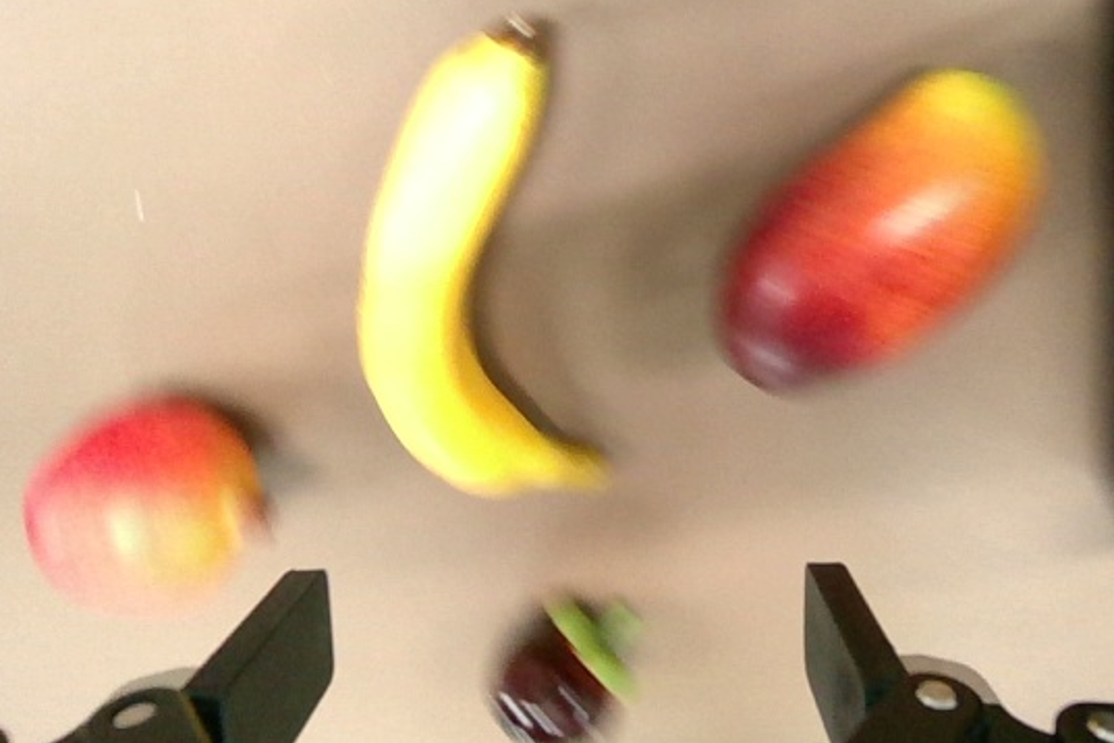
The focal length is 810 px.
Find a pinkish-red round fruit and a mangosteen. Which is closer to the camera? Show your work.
Pinkish-red round fruit: at (146, 501), depth: about 29.8 cm
Mangosteen: at (567, 679), depth: about 35.7 cm
Compare the depths: 29.8 < 35.7
Closer: pinkish-red round fruit
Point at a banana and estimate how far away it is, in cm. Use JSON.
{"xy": [447, 283], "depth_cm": 27.7}
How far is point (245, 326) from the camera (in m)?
0.328
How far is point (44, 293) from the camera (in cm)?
32.4
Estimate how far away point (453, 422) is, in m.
0.302
